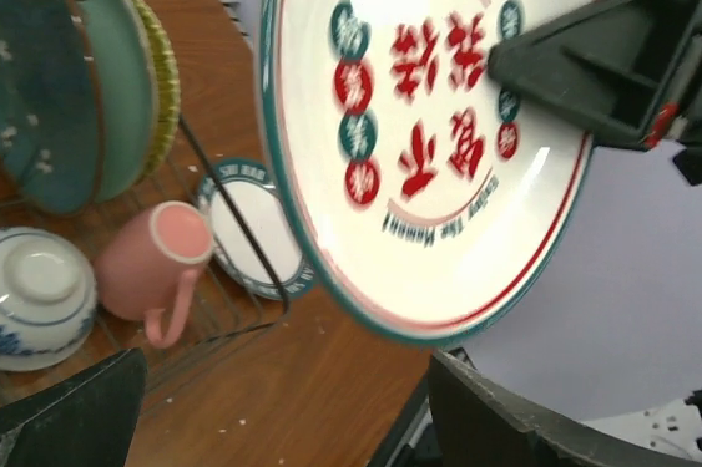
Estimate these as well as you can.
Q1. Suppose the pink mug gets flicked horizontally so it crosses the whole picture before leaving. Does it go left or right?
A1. right

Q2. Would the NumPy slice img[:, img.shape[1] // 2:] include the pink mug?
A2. no

